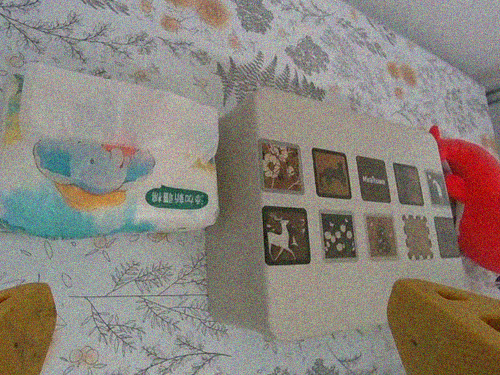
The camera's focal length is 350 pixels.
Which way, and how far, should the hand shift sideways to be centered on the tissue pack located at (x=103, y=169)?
Just about 0.071 metres left.
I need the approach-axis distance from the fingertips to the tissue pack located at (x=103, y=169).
Still 0.123 metres.
